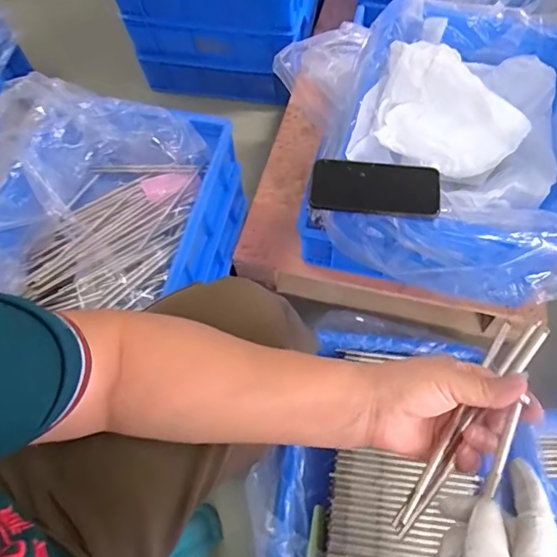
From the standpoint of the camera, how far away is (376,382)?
1.140ft

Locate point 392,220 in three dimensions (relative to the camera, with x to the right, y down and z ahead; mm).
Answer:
(145, -73, 582)

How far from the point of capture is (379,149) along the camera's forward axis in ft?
2.11

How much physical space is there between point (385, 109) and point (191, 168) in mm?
349

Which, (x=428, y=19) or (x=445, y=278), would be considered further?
(x=428, y=19)

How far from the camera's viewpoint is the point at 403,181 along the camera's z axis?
23.16 inches

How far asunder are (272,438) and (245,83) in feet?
3.22

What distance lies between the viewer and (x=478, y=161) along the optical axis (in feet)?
2.15

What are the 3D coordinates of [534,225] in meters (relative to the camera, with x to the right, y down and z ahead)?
(0.311, -0.065, 0.553)

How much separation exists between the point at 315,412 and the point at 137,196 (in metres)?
0.57

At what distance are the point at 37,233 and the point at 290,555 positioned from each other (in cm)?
60.6

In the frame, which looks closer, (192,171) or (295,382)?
(295,382)

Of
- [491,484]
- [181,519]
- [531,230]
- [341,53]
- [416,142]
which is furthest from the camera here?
[341,53]

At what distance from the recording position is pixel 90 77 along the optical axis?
1437 millimetres

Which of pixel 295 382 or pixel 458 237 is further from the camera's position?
pixel 458 237

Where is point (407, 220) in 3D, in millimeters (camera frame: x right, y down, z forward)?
(163, -72, 578)

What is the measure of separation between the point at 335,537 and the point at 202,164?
0.62 m

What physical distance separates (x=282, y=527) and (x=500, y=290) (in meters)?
0.43

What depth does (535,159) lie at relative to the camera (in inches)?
26.96

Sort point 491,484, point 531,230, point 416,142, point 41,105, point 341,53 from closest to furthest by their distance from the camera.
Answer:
point 491,484 < point 531,230 < point 416,142 < point 41,105 < point 341,53

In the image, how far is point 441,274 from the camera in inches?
23.59

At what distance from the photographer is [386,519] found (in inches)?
27.00

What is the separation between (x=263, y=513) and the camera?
2.150ft
